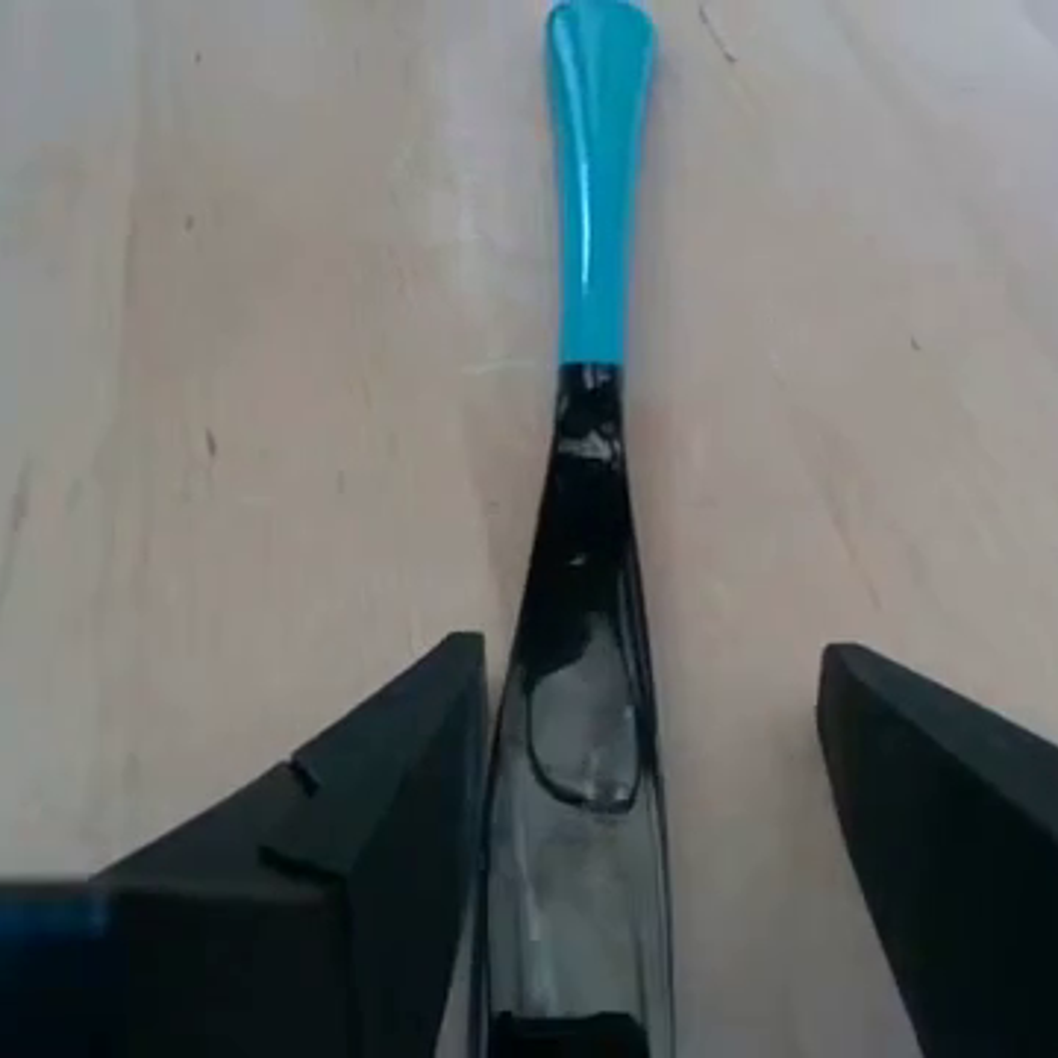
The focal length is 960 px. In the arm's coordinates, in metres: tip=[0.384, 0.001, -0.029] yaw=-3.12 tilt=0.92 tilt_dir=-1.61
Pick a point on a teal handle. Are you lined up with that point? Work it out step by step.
Teal handle: at (577, 86)
Going straight down, the gripper lands at: (669, 688)
Offset right in the picture ≈ -0.012 m
Offset up in the picture ≈ 0.084 m
Picture right, in the arm's axes = (cos(yaw), sin(yaw)) = (cos(-3.12), sin(-3.12)) = (-1.000, -0.022)
Picture up, in the arm's axes = (-sin(yaw), cos(yaw)) = (0.022, -1.000)
Move = offset right * picture right + offset up * picture up = -0.012 * (-1.000, -0.022) + 0.084 * (0.022, -1.000) = (0.014, -0.084) m
Target = tip + move = (0.384, 0.001) + (0.014, -0.084) = (0.398, -0.083) m
Distance to move = sqrt(0.014^2 + (-0.084)^2) = 0.085 m
Lined up (within 0.02 m)? 0.085 >= 0.02, so no
